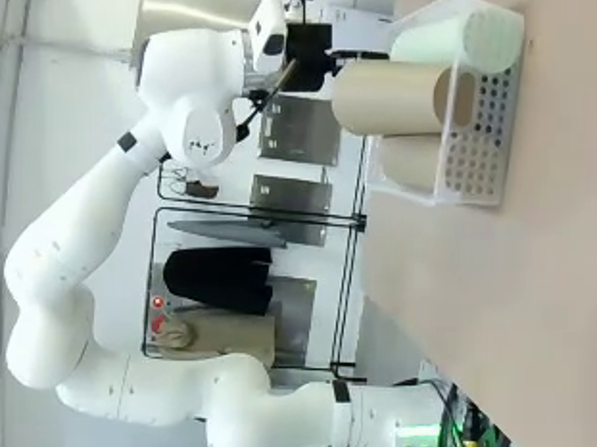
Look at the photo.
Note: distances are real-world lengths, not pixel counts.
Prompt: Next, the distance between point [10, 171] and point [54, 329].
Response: 136.0 in.

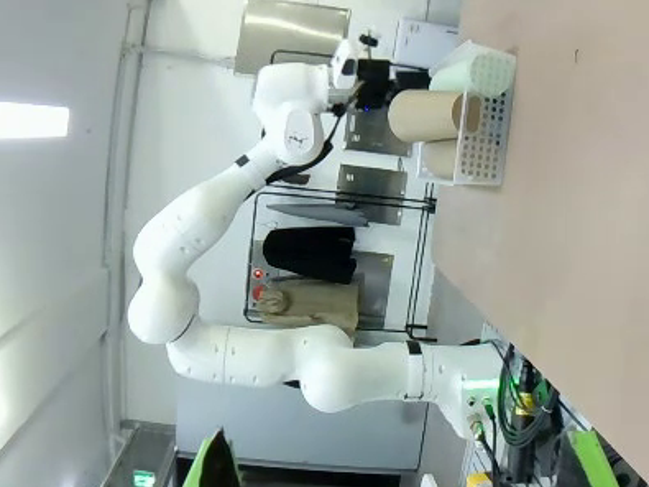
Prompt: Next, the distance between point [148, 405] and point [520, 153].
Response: 168.2 in.

